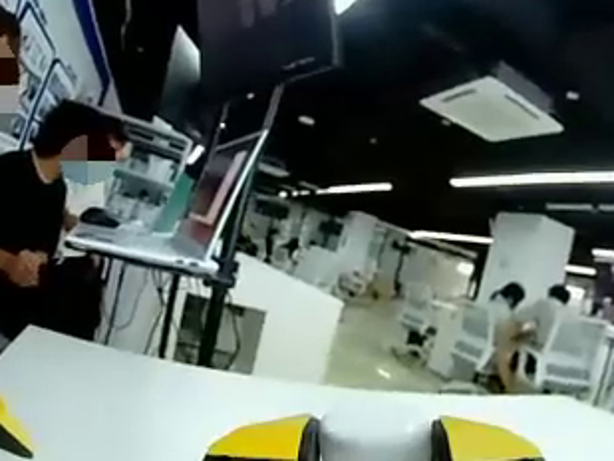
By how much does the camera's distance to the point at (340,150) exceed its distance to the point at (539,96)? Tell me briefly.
The range offset of the point at (340,150) beyond the point at (539,96) is 2.3 m.
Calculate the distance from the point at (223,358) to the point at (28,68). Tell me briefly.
As the crow flies, the point at (223,358) to the point at (28,68) is 2.5 m.
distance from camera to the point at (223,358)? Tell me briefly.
The estimated depth of the point at (223,358) from the camera is 2.1 m.
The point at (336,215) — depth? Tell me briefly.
The estimated depth of the point at (336,215) from the camera is 5.3 m.
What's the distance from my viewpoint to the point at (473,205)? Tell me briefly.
From the lens, the point at (473,205) is about 5.2 m away.
